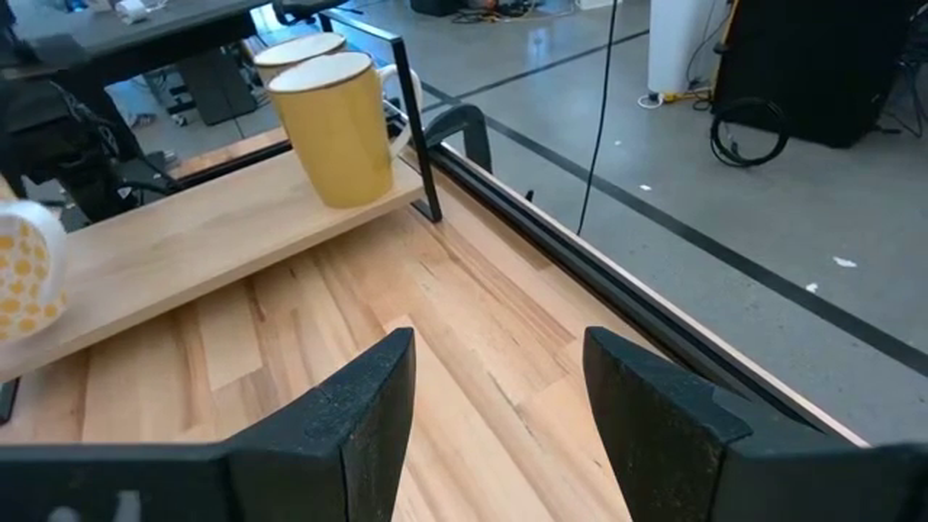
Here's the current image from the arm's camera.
Q: For the next grasp on the white handle near (x=387, y=71), shift left or shift right?
Options: left | right
A: left
Q: fingertips—the patterned mug near (x=34, y=238) distance?
Options: 37 centimetres | 69 centimetres
A: 37 centimetres
Q: how far till the fingertips are even with the white handle near (x=387, y=71)
Options: 70 centimetres | 35 centimetres | 17 centimetres | 9 centimetres
A: 35 centimetres
